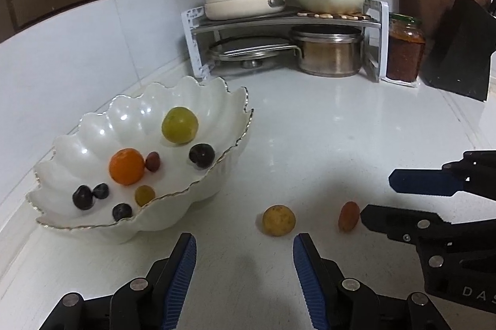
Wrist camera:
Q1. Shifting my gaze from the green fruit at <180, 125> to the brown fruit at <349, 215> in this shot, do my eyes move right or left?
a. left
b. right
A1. b. right

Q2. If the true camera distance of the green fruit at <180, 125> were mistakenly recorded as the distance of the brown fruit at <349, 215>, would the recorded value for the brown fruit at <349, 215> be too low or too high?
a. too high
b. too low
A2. a. too high

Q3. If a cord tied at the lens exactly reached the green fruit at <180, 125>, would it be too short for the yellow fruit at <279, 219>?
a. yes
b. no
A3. b. no

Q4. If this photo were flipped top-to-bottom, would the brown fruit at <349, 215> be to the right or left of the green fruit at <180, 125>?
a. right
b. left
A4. a. right

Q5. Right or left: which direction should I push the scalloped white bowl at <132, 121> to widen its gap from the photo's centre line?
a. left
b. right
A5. a. left

